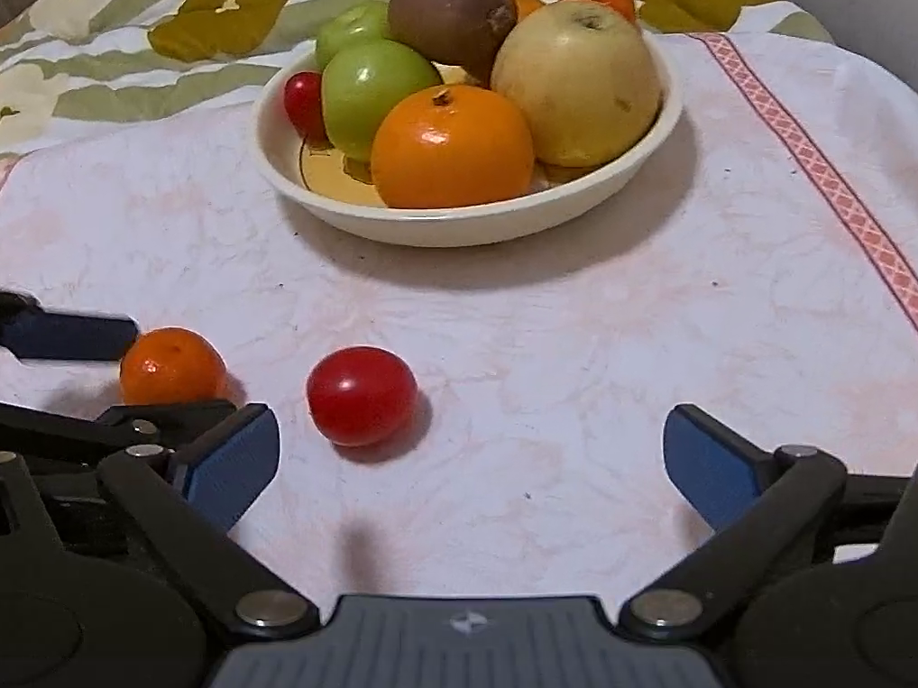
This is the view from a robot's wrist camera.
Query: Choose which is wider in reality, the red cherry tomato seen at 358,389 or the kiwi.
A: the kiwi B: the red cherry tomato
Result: A
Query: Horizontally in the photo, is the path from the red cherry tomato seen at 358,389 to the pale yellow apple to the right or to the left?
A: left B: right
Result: B
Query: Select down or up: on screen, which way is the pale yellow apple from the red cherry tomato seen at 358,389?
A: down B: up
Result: B
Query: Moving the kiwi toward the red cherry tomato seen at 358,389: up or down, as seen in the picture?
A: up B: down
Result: B
